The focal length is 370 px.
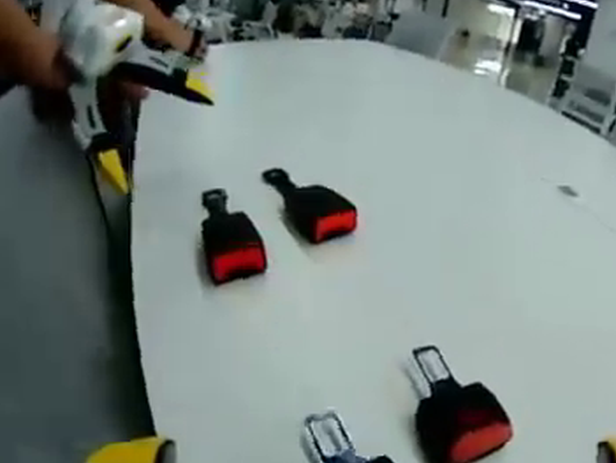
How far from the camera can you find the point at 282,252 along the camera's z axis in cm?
33.7

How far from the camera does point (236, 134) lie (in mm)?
563

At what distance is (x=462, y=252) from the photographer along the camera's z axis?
0.337m

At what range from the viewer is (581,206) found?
42.7 cm

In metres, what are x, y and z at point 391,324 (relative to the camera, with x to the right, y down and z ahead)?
(0.062, 0.070, 0.269)

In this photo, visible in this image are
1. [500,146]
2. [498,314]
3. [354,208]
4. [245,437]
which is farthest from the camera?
[500,146]

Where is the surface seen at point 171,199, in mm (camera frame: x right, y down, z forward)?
(-159, -40, 415)

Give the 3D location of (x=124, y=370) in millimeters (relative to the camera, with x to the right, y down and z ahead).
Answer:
(-146, 100, 249)

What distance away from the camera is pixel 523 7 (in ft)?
12.730

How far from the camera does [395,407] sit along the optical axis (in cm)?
21.5

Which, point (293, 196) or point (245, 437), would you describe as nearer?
point (245, 437)

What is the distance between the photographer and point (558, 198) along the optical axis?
44.0cm

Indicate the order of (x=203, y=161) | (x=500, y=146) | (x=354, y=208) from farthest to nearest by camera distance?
(x=500, y=146) → (x=203, y=161) → (x=354, y=208)

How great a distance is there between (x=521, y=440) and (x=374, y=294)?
0.529ft

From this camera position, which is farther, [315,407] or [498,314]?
[498,314]

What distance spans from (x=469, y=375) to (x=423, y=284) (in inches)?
3.69

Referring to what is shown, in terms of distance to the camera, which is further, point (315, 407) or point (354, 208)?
point (354, 208)

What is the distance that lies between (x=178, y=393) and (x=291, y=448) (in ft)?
0.281

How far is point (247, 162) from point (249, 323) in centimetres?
26.4

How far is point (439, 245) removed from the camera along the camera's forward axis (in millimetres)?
346

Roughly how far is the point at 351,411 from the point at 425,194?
0.283 metres

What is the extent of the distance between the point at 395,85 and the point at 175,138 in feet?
1.756

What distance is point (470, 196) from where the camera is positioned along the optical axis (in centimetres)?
42.5
